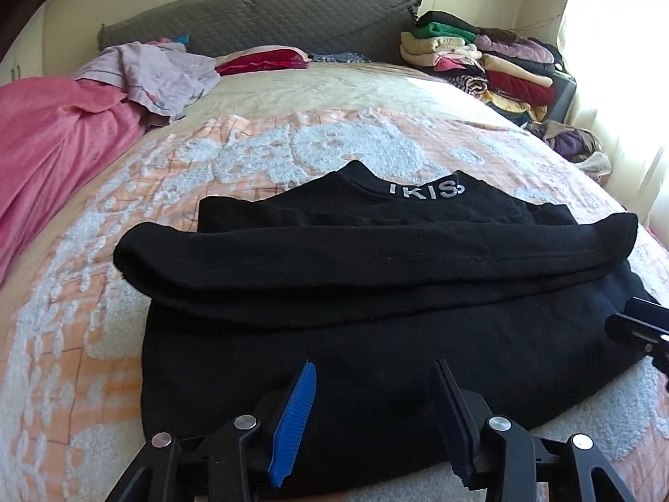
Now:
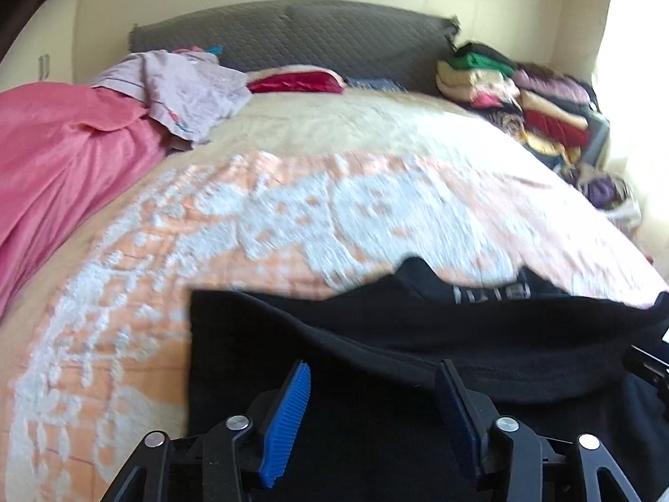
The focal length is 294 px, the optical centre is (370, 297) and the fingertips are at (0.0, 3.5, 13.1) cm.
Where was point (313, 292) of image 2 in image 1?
[272, 193]
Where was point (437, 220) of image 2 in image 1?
[384, 149]
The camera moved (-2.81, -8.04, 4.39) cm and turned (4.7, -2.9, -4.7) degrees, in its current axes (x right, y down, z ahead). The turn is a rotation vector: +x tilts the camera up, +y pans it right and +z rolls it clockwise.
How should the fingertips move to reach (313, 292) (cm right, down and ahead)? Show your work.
Match in image 1: (272, 193)
Lens distortion: too large to triangulate
Depth by eye ≈ 23.3 cm
Right of the camera = (x - centre x) × depth / focal length = (313 - 370) × 23.3 / 294 = -4.5 cm
Down from the camera = (y - centre y) × depth / focal length = (292 - 297) × 23.3 / 294 = -0.4 cm
Offset = (right, down, depth) - fingertips = (-4.5, -0.4, 23.3) - (0.0, 3.5, 13.1) = (-4.5, -3.9, 10.2) cm
Would the fingertips close on that exact spot? no
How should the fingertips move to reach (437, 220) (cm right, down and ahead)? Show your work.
Match in image 1: (384, 149)
Lens distortion: too large to triangulate
Depth by eye ≈ 34.6 cm
Right of the camera ≈ 8.3 cm
Down from the camera ≈ -9.4 cm
Offset = (right, down, depth) - fingertips = (8.3, -9.4, 34.6) - (0.0, 3.5, 13.1) = (8.3, -12.9, 21.5) cm
Would the fingertips close on that exact spot? no
